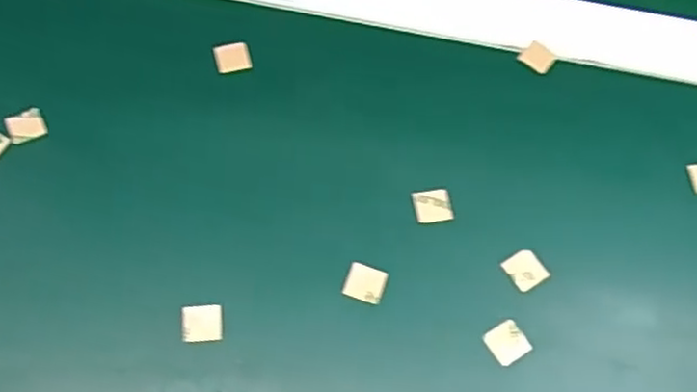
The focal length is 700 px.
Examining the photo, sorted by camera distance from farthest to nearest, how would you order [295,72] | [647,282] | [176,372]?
[295,72] > [647,282] > [176,372]

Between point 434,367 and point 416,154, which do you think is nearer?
point 434,367

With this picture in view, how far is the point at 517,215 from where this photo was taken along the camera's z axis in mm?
330

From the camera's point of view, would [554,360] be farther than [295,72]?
No

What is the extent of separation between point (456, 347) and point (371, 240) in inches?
2.37

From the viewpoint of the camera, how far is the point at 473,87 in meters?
0.359

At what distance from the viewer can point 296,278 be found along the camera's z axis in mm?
307

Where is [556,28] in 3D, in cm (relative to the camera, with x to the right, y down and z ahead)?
(11.0, -8.8, 37.7)

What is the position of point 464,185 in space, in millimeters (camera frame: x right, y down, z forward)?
(55, -5, 335)

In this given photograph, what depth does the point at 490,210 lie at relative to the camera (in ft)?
1.082

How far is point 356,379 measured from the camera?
292mm

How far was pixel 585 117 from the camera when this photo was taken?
0.353 metres

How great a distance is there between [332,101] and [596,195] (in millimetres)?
135

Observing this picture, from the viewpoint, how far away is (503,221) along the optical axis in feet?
1.077

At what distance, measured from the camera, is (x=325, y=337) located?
298 mm

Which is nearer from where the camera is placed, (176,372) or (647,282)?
(176,372)

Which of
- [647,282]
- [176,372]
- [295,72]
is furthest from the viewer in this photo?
[295,72]

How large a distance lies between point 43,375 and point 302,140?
0.157 metres

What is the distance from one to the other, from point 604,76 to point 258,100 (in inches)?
6.94

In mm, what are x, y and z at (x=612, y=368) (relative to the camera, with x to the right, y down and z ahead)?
(112, 74, 301)

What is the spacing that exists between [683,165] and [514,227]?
9.2 cm

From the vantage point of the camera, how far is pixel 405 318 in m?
0.304

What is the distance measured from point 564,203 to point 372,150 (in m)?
0.094
